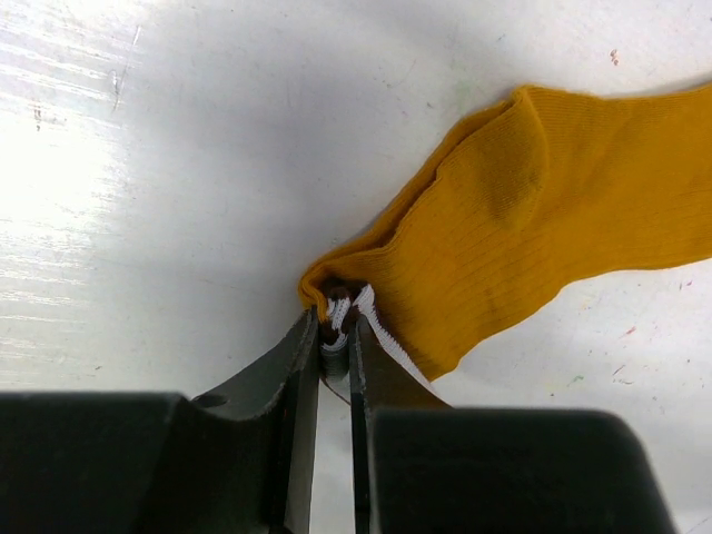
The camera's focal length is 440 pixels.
Does the spot at pixel (635, 28) lie farther from the camera than the spot at pixel (231, 108)?
A. No B. Yes
B. Yes
What's the spatial distance between the spot at pixel (518, 100) and the spot at pixel (544, 231)?
A. 54 millimeters B. 101 millimeters C. 187 millimeters D. 348 millimeters
A. 54 millimeters
60 millimeters — is the spot at pixel (126, 200) closer than that to the camera?
A. No B. Yes
A. No
between the spot at pixel (518, 100) and the spot at pixel (518, 334) which is further from camera
A. the spot at pixel (518, 100) B. the spot at pixel (518, 334)
B. the spot at pixel (518, 334)
Say the depth of the spot at pixel (544, 231).
A. 174 millimeters B. 263 millimeters
A. 174 millimeters
Work out how far the spot at pixel (231, 108) is from the spot at pixel (429, 354).
A. 55 millimeters B. 119 millimeters
B. 119 millimeters
Give the depth of the spot at pixel (429, 354) relative to the camera.
A. 100 millimeters B. 55 millimeters C. 328 millimeters D. 181 millimeters
D. 181 millimeters
